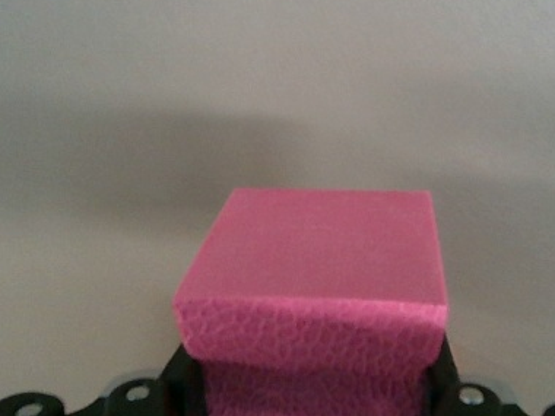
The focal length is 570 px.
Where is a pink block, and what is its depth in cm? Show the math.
Pixel: (310, 302)
Edges: (183, 340), (441, 340)
Apparent span = 441 - 183 = 258 px
Real span ~ 5.7 cm
Distance = focal length * real span / apparent span = 570 * 5.7 / 258 = 12.6 cm
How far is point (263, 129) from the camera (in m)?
0.28
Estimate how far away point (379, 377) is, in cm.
12.6
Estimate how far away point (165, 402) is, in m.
0.11
